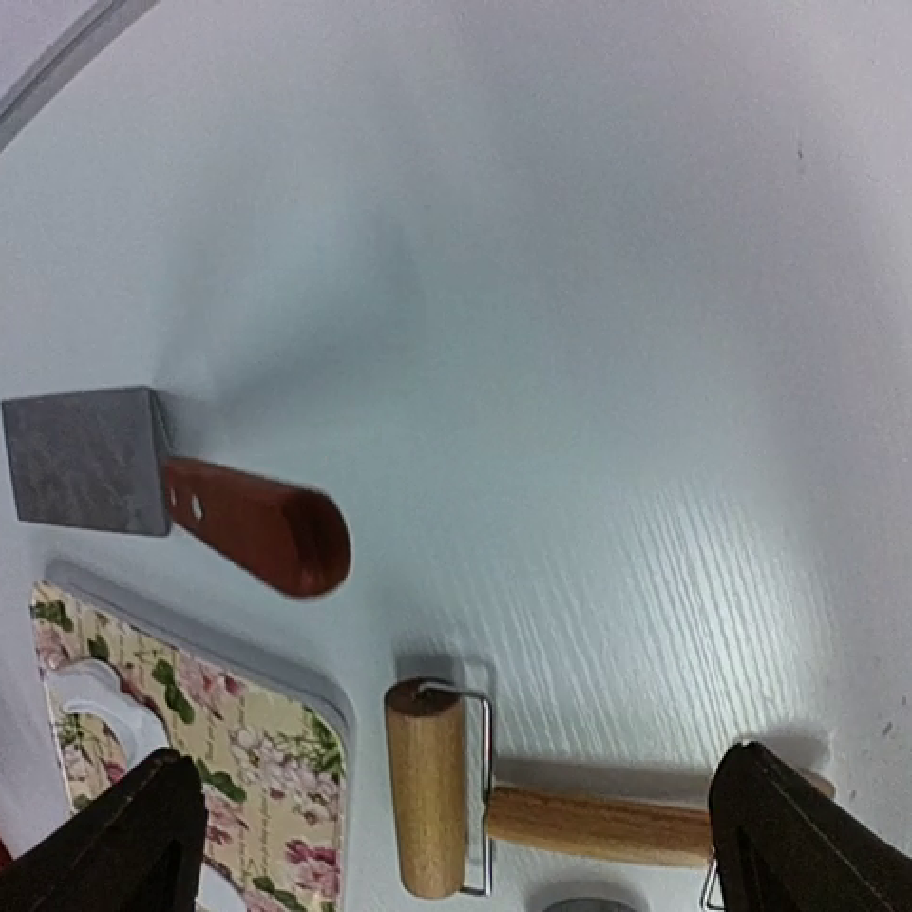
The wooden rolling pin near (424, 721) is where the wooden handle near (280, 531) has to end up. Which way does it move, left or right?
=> Right.
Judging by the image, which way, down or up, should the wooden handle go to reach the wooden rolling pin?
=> Down.
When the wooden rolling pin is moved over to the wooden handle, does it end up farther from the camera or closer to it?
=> Closer.
